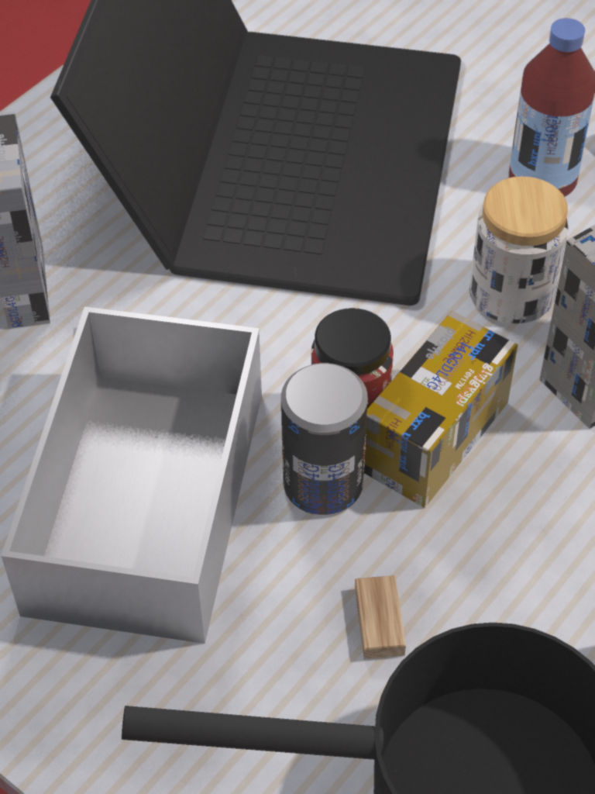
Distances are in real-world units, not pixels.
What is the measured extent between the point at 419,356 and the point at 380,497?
120 millimetres

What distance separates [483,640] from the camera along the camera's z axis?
105.8cm

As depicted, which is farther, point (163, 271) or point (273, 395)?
point (163, 271)

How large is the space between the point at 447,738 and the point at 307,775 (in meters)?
0.105

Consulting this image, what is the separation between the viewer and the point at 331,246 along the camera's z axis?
1378 millimetres

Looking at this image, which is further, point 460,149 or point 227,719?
point 460,149

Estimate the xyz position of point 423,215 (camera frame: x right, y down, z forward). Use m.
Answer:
(0.118, -0.169, 1.401)

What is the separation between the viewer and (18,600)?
44.78 inches

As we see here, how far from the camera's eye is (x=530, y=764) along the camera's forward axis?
1.077 meters

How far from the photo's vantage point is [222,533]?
1161 mm

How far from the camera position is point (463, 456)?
4.070ft

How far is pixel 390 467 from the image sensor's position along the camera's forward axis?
1.204 metres

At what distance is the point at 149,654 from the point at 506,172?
0.607m

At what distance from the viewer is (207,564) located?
1103 millimetres

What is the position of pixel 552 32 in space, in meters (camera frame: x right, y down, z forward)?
(0.222, -0.317, 1.306)

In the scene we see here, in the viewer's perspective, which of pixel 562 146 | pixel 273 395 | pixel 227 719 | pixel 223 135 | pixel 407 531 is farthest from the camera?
pixel 223 135

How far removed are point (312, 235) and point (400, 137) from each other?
0.519ft
